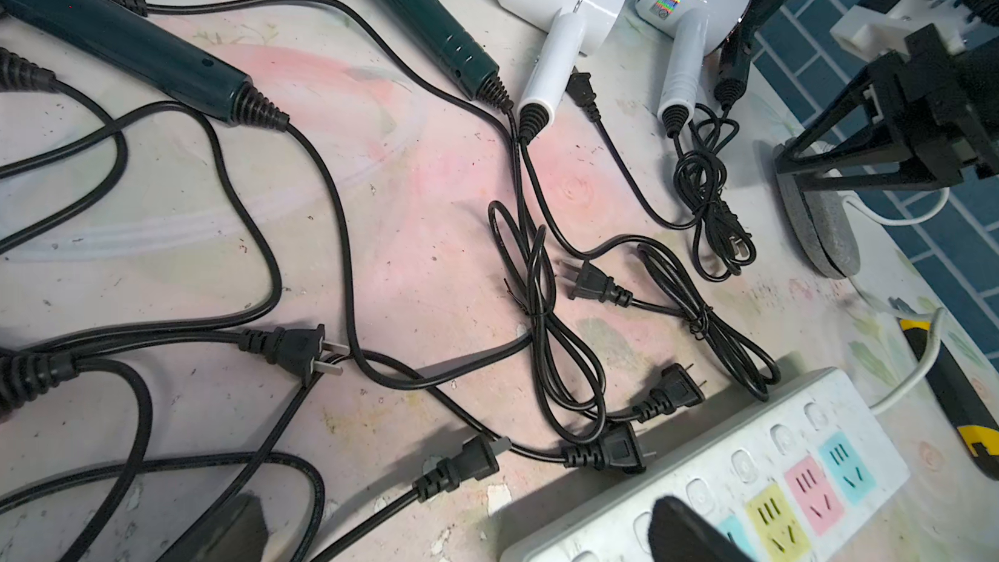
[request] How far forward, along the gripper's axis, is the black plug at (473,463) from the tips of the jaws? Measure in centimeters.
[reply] 7 cm
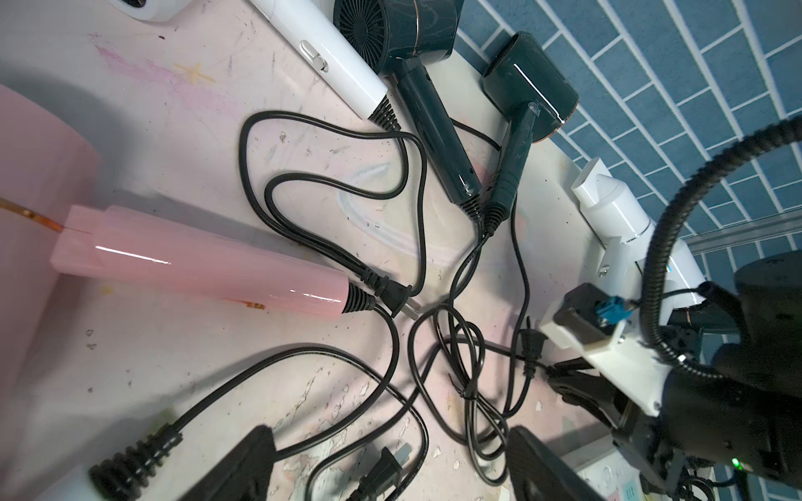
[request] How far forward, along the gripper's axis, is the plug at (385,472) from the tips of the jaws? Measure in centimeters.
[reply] 4 cm
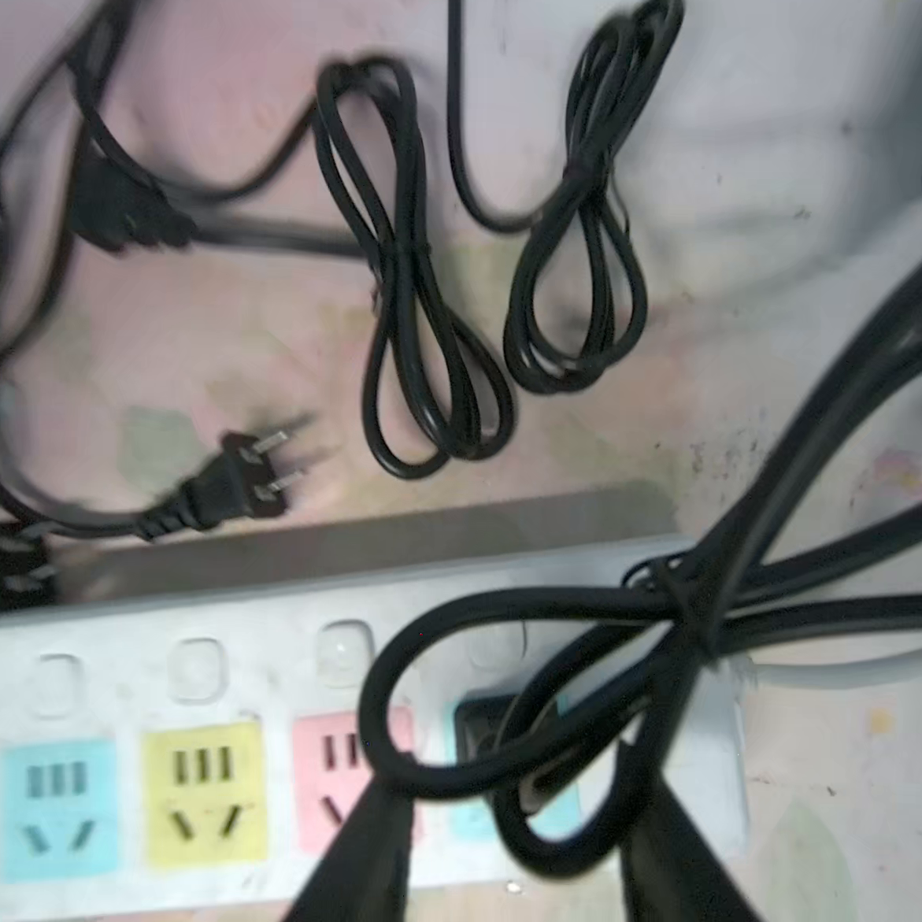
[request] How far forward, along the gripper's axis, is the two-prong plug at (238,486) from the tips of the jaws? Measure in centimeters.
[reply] 8 cm
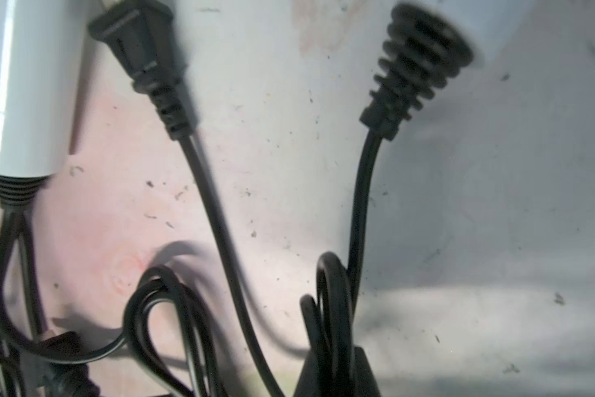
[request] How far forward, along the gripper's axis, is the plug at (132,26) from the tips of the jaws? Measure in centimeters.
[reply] 5 cm
